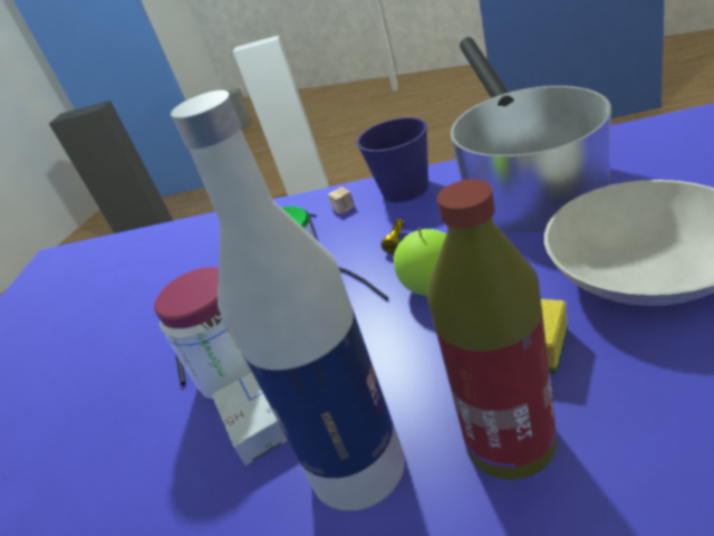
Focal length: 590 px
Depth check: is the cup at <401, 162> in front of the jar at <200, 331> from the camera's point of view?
no
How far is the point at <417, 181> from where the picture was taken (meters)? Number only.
0.756
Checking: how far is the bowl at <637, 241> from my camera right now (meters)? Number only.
0.581
